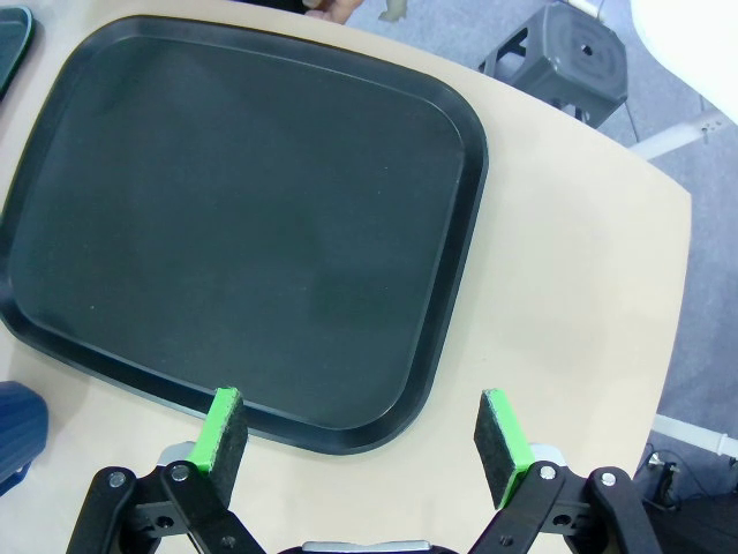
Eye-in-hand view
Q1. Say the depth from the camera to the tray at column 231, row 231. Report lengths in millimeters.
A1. 262mm

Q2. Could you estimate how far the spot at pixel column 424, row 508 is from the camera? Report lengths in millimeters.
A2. 280mm

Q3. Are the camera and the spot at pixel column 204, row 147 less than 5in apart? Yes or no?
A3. no

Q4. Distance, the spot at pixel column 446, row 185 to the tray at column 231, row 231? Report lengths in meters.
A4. 0.149m

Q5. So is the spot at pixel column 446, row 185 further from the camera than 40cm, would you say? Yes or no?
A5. no

